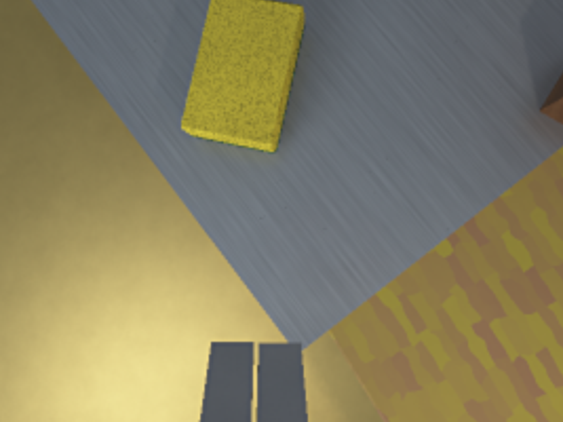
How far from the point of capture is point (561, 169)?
1.194 feet

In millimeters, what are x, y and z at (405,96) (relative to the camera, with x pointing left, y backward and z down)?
(-90, -374, -84)

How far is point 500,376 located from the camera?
362 mm

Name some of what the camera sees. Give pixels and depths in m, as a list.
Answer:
- sponge (243, 70): 0.354 m

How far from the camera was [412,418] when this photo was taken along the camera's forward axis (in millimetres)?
366

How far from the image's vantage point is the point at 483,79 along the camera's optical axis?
1.213ft

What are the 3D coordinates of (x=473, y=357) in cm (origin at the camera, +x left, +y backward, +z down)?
(-13.2, -36.4, 10.0)

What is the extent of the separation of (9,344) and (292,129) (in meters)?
0.966

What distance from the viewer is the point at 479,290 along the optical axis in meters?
0.365

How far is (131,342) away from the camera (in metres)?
1.064

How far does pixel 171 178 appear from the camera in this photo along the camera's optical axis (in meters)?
0.385

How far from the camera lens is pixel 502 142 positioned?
36.7cm
